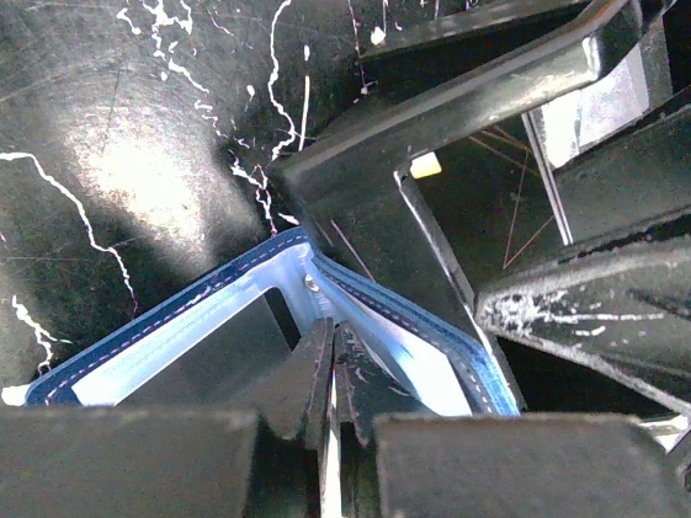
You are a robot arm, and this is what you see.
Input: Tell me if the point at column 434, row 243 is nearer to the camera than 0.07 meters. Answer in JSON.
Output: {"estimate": false}
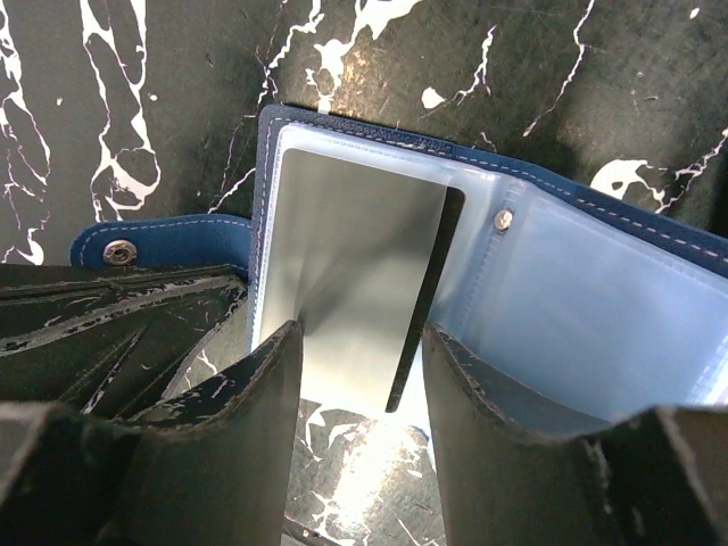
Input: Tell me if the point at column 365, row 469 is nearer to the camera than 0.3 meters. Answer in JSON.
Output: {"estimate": true}
